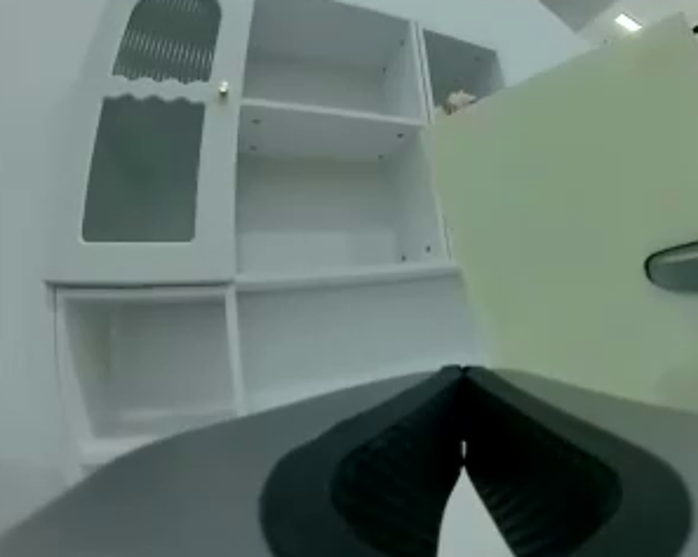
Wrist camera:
Q: what depth is the spot @ [607, 238] at
Reply in plain English.
A: It's 22.0 cm away.
Q: Please verify whether the lens is less than 140 cm from pixel [297, 309]. Answer yes or no.
A: yes
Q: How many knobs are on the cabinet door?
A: One knob
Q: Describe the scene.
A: A gripper with dark fingers points toward a white cabinet that has open shelves and a door on the left. A pale yellow-green panel with a dark, rounded fitting stands on the right. The main shelves look empty, and a small pale object sits near the top of the panel.
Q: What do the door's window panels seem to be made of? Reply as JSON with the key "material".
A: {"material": "glass"}
